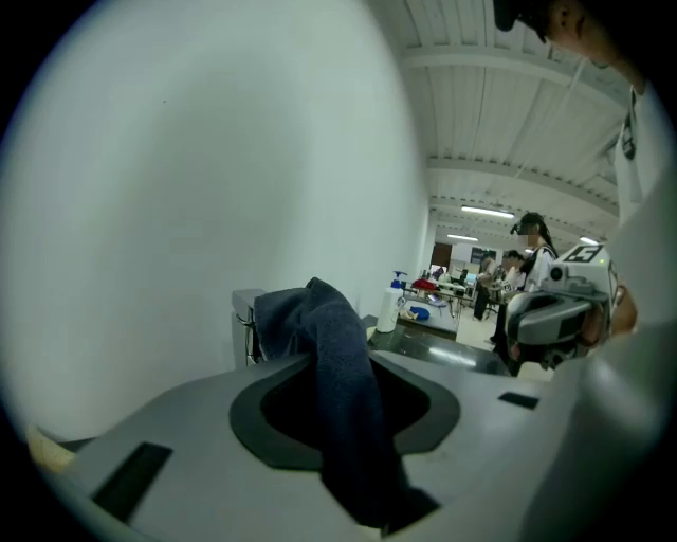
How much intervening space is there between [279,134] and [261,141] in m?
0.040

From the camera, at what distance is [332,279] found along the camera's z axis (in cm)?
43.3

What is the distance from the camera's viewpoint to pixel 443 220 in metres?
4.276

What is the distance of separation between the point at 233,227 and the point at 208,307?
4.45 inches

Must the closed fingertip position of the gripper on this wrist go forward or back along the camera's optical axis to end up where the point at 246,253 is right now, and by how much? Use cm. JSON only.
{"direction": "forward", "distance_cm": 10.3}

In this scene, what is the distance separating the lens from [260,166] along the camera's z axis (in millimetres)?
196

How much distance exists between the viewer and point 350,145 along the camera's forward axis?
1.219 ft

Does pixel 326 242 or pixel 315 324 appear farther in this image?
pixel 326 242

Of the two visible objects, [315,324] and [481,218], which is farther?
[481,218]

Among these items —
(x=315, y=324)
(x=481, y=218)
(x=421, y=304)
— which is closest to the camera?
(x=315, y=324)

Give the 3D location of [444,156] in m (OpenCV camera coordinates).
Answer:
(1.820, -2.022, 2.105)

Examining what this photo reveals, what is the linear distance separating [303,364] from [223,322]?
0.186 meters

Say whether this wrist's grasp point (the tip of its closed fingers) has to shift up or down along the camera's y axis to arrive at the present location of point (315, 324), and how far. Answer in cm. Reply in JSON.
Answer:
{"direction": "up", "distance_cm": 1.9}

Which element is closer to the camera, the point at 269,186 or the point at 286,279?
the point at 269,186

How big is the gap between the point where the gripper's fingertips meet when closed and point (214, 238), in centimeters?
20.0

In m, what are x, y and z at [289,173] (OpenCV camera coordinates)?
(-0.086, -0.171, 0.241)

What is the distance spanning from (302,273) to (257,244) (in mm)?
119

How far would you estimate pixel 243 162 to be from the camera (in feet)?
0.567

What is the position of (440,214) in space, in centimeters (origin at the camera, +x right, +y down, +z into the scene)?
(307.7, -178.0, 424.5)

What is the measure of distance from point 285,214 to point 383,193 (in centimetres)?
55.1

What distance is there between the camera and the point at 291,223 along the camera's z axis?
0.900 ft

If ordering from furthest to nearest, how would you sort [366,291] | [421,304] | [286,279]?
[421,304] → [366,291] → [286,279]

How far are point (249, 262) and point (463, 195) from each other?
474.9 cm

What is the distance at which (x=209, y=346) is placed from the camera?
0.179 metres

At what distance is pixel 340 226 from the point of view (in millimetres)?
412

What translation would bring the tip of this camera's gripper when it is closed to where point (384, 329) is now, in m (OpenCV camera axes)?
(0.136, 0.131, 0.376)

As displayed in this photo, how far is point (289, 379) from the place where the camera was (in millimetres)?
69
